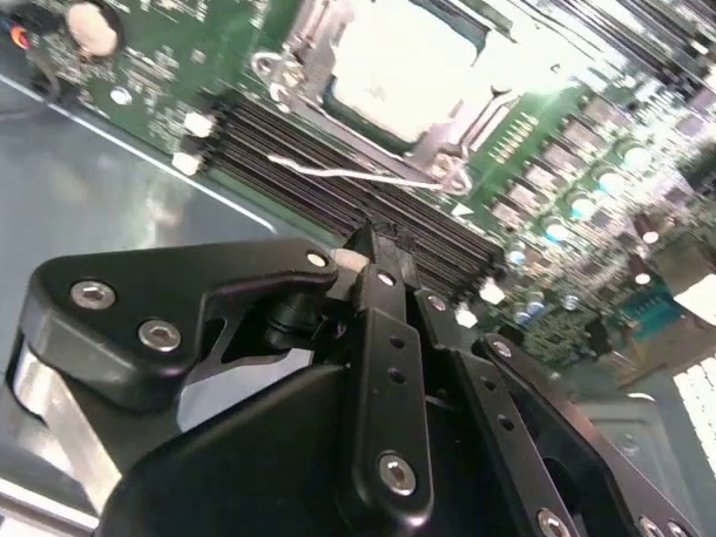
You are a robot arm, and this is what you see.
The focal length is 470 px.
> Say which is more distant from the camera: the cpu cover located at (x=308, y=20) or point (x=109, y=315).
The cpu cover located at (x=308, y=20).
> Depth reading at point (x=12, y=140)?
18.2 centimeters.
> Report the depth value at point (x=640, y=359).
21.5 centimeters.
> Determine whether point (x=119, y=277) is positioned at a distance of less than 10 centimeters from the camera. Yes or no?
Yes.
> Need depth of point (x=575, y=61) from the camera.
16.4 centimeters.
